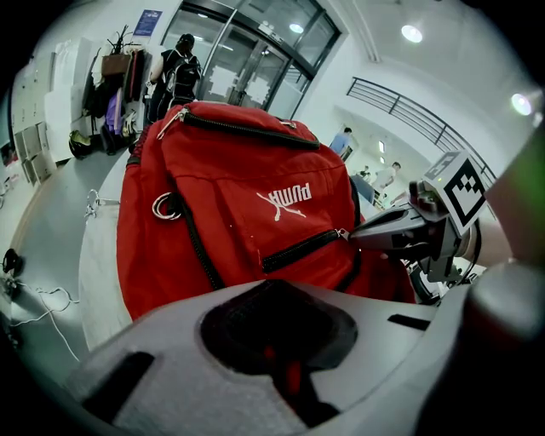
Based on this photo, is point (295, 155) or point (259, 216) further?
point (295, 155)

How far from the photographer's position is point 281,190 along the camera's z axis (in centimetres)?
14.3

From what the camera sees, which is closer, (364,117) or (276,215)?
(276,215)

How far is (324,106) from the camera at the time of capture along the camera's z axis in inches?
118.00

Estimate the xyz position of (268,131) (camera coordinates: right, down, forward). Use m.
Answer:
(-0.005, -0.102, 0.135)

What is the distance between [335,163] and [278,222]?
0.443 ft

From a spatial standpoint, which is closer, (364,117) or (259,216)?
(259,216)

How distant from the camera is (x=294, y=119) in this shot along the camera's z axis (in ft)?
10.231

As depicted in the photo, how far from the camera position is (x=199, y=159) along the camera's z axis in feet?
0.410

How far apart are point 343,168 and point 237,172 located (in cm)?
15.9

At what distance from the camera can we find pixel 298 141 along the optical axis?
0.522 feet

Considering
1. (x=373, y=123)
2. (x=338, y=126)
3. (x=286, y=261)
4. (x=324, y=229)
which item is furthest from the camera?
(x=338, y=126)

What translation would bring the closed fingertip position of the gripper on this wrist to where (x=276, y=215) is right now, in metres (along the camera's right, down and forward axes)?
(-0.004, -0.055, 0.023)

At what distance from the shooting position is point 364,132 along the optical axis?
362.1 centimetres

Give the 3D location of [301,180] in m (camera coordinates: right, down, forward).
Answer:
(0.036, -0.047, 0.156)

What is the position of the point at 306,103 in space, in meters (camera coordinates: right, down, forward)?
(0.925, -3.083, 2.726)

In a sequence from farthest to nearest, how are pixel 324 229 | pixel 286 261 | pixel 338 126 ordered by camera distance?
1. pixel 338 126
2. pixel 324 229
3. pixel 286 261

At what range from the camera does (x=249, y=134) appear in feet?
0.424

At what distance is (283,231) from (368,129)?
5304mm

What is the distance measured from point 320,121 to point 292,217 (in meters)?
4.727

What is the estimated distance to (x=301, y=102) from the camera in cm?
283.3

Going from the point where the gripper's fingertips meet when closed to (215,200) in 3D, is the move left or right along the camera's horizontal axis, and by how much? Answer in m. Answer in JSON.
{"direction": "left", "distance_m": 0.063}

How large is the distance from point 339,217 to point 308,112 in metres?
4.168

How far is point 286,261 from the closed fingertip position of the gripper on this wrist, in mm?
20

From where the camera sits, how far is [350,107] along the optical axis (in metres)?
2.874

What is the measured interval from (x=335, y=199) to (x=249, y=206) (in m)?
0.127
